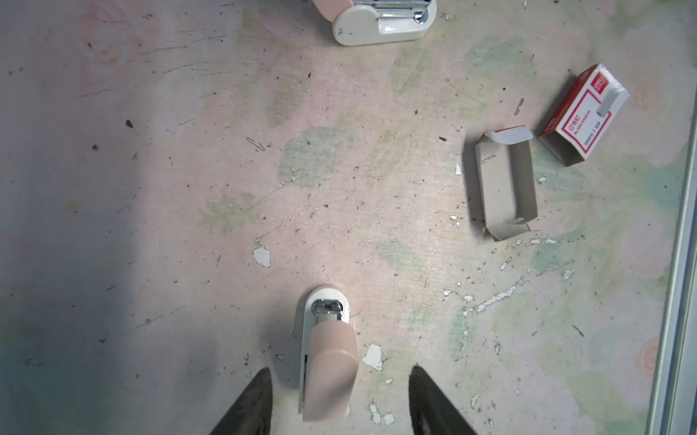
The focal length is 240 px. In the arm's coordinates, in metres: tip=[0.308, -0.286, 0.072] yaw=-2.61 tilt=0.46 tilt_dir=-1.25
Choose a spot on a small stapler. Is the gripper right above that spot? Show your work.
Small stapler: pixel (327, 361)
Spot straight below the gripper: (332, 352)
Offset right in the picture: about -0.002 m
Offset up in the picture: about -0.005 m
Picture right, in the arm's axes = (cos(yaw), sin(yaw)) = (cos(-2.61), sin(-2.61)) = (-0.862, -0.507)
Picture up, in the arm's axes = (-sin(yaw), cos(yaw)) = (0.507, -0.862)
Move = offset right * picture right + offset up * picture up = -0.002 * (-0.862, -0.507) + (-0.005) * (0.507, -0.862) = (-0.001, 0.005) m
Target = tip + move = (0.308, -0.286) + (-0.001, 0.005) = (0.307, -0.281) m
Distance to move = sqrt((-0.001)^2 + 0.005^2) = 0.005 m
Lined up (within 0.02 m)? 0.005 < 0.02, so yes
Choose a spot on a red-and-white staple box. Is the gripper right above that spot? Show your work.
Red-and-white staple box: pixel (583, 112)
Spot straight below the gripper: (332, 352)
Offset right in the picture: about 0.165 m
Offset up in the picture: about 0.125 m
Picture right, in the arm's axes = (cos(yaw), sin(yaw)) = (cos(-2.61), sin(-2.61)) = (-0.862, -0.507)
Picture up, in the arm's axes = (-sin(yaw), cos(yaw)) = (0.507, -0.862)
Move = offset right * picture right + offset up * picture up = 0.165 * (-0.862, -0.507) + 0.125 * (0.507, -0.862) = (-0.079, -0.191) m
Target = tip + move = (0.308, -0.286) + (-0.079, -0.191) = (0.229, -0.477) m
Distance to move = sqrt((-0.079)^2 + (-0.191)^2) = 0.207 m
Lined up (within 0.02 m)? 0.207 >= 0.02, so no
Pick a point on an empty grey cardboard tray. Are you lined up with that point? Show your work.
Empty grey cardboard tray: pixel (505, 184)
Spot straight below the gripper: (332, 352)
Offset right in the picture: about 0.124 m
Offset up in the picture: about 0.083 m
Picture right, in the arm's axes = (cos(yaw), sin(yaw)) = (cos(-2.61), sin(-2.61)) = (-0.862, -0.507)
Picture up, in the arm's axes = (-sin(yaw), cos(yaw)) = (0.507, -0.862)
Move = offset right * picture right + offset up * picture up = 0.124 * (-0.862, -0.507) + 0.083 * (0.507, -0.862) = (-0.065, -0.134) m
Target = tip + move = (0.308, -0.286) + (-0.065, -0.134) = (0.243, -0.420) m
Distance to move = sqrt((-0.065)^2 + (-0.134)^2) = 0.149 m
Lined up (within 0.02 m)? 0.149 >= 0.02, so no
